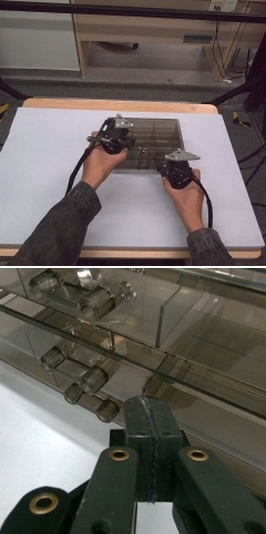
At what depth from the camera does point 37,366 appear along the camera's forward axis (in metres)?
0.164

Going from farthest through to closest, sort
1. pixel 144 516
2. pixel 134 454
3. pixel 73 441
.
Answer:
1. pixel 73 441
2. pixel 144 516
3. pixel 134 454

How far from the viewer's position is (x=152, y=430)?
0.260 feet

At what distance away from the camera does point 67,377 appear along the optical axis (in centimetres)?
14.6

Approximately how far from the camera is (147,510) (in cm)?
12.5

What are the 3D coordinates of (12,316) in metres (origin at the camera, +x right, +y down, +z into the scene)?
(-0.069, -0.048, 0.134)

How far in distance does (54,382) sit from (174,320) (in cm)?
10.7

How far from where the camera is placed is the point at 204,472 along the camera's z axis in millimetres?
62

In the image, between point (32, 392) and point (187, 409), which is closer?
point (187, 409)

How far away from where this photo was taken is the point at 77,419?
159 millimetres

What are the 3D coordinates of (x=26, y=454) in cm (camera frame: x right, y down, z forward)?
(-6.5, 3.3, 14.4)

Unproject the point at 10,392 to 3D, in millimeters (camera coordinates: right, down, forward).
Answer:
(-89, -6, 172)

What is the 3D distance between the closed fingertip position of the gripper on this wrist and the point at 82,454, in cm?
5.4

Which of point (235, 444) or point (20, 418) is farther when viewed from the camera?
point (20, 418)

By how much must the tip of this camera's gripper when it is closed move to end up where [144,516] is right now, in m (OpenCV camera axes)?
(0.002, 0.054, 0.012)

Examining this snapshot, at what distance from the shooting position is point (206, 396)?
75mm

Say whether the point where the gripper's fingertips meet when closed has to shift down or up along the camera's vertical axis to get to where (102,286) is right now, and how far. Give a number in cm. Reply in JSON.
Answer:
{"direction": "up", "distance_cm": 4.8}

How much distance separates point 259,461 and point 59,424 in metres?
0.117

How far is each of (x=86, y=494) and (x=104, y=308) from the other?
0.064 meters

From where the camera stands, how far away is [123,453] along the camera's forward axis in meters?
0.071

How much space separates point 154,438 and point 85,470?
0.253 ft

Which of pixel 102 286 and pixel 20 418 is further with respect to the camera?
pixel 20 418

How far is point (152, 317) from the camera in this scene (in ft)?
0.285

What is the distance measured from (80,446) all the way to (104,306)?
0.296ft

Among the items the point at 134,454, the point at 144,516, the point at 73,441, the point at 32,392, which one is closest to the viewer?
the point at 134,454

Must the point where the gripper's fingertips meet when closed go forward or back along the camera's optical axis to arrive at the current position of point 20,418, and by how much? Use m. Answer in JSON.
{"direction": "forward", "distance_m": 0.047}
